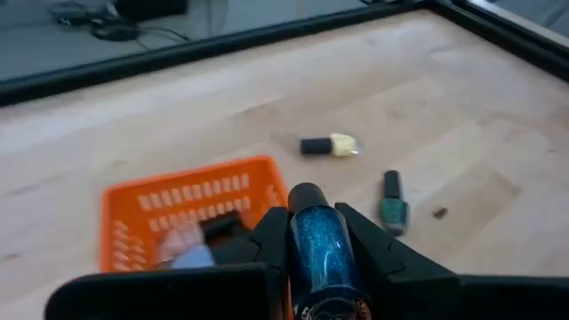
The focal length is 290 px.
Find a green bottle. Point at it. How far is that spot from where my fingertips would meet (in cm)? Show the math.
Where the fingertips would meet: pixel (313, 213), depth ≈ 11.0 cm
Green bottle: pixel (394, 207), depth ≈ 24.4 cm
Forward = object depth − fingertip depth = 24.4 − 11.0 = 13.4 cm
Right of the fingertips ≈ 8.1 cm
Down from the fingertips ≈ 1.9 cm
Straight-line distance = √(forward² + right² + down²) = √(13.4² + 8.1² + 1.9²) = 15.8 cm
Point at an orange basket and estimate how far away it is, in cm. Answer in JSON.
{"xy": [158, 201], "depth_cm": 19.7}
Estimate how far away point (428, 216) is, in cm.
25.9
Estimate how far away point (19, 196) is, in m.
0.229
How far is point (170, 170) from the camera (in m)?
0.262
